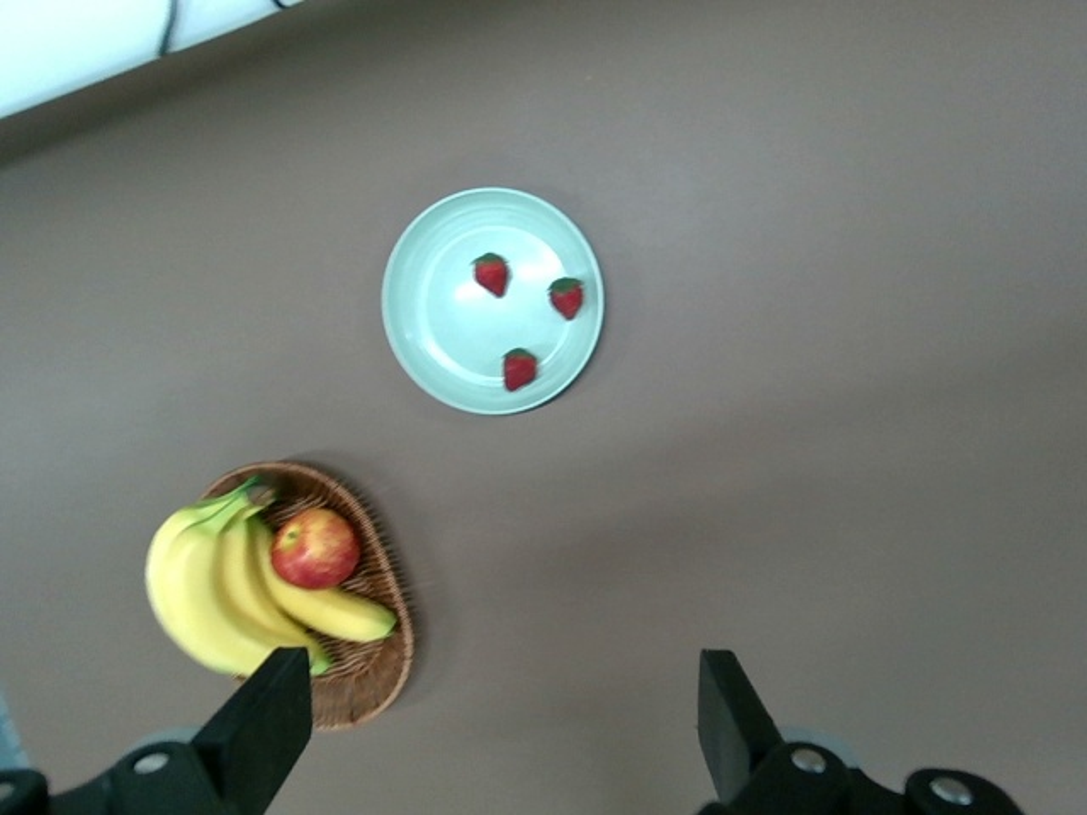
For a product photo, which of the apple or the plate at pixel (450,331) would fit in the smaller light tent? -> The apple
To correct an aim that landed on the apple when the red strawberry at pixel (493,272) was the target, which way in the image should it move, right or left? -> Right
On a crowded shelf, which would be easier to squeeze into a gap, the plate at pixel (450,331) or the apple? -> The apple
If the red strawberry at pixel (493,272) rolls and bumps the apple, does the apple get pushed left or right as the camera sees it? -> Left
